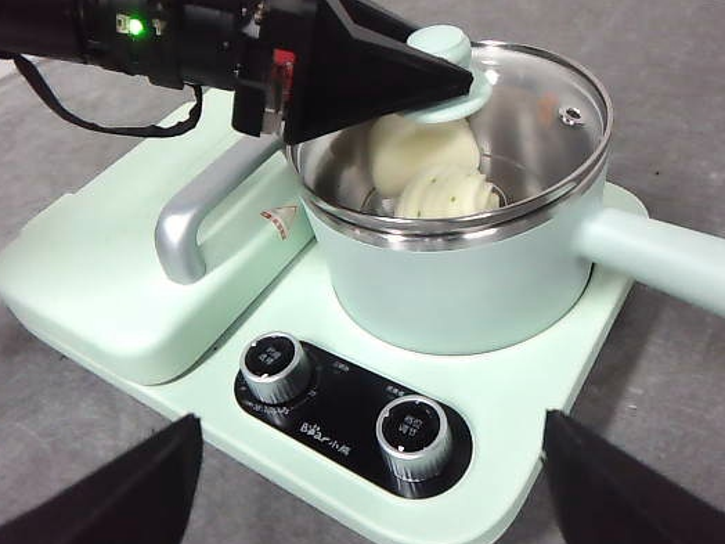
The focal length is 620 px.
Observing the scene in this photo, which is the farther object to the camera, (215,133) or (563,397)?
(215,133)

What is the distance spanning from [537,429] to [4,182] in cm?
58.9

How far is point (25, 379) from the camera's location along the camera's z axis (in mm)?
445

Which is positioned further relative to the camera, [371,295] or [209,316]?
[209,316]

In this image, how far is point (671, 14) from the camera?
62.4 cm

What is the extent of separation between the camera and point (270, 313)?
0.370m

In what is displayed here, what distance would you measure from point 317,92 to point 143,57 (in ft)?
0.238

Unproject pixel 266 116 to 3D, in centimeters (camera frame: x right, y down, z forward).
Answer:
(-4.2, -6.8, 27.6)

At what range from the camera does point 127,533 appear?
0.092m

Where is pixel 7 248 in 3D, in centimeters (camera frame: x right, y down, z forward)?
(-22.8, -1.5, 40.7)

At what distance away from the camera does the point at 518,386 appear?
304 mm

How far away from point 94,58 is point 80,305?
0.150 meters

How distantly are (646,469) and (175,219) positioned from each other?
0.944 ft

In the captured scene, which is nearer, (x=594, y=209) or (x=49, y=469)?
(x=594, y=209)

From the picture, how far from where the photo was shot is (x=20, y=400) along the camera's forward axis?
433 millimetres

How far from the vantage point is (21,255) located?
39.8 cm

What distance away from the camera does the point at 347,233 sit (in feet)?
0.950

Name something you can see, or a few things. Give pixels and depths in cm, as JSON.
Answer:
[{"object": "smooth bun", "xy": [397, 146], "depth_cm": 34.7}, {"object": "ridged bun", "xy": [444, 195], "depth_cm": 31.9}]
